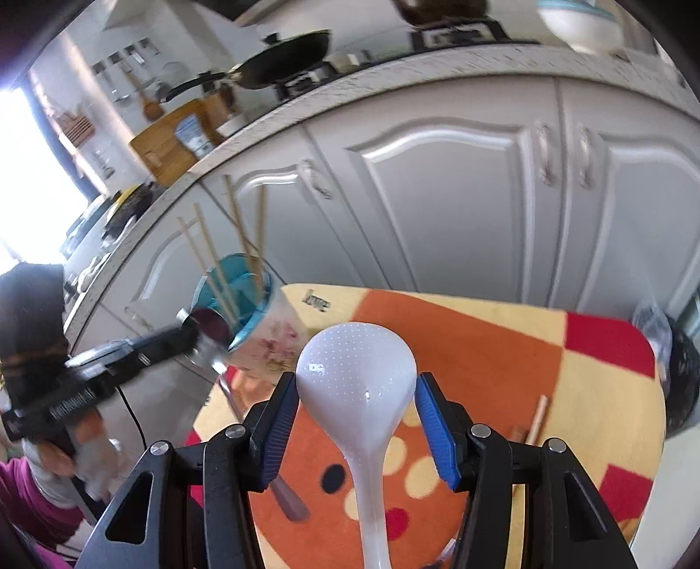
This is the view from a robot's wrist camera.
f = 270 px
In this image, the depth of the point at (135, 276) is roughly 21.6 inches.
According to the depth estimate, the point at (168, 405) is 26.0 inches from the camera.
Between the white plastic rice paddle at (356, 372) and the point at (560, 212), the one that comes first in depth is the white plastic rice paddle at (356, 372).
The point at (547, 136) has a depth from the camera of 10.0 inches.
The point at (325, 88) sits 12.5 inches from the camera.
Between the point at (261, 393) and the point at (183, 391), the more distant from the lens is the point at (183, 391).
